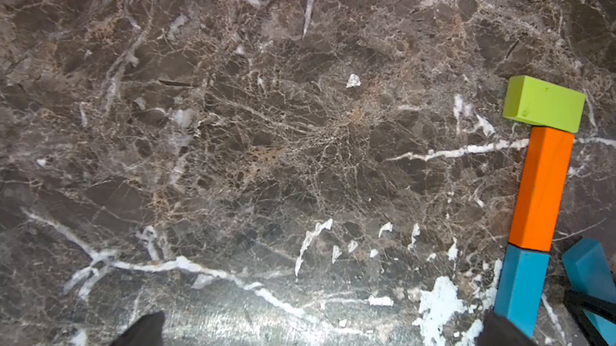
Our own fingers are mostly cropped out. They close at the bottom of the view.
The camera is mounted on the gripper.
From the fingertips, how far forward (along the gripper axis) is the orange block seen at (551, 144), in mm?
Still 167 millimeters.
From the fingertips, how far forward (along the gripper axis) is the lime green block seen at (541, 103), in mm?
Still 176 millimeters.
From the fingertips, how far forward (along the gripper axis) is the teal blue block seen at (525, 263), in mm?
Still 130 millimeters.
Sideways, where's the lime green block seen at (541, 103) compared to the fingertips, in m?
0.166 meters to the right, more or less.
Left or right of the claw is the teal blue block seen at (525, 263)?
The answer is right.
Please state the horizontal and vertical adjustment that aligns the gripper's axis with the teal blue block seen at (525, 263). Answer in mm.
Move 158 millimeters to the right and 104 millimeters down.
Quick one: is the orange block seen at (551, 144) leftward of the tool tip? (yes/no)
No.
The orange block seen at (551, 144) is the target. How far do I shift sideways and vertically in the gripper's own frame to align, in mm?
The sideways and vertical offset from the gripper's axis to the orange block seen at (551, 144) is 177 millimeters to the right and 25 millimeters down.
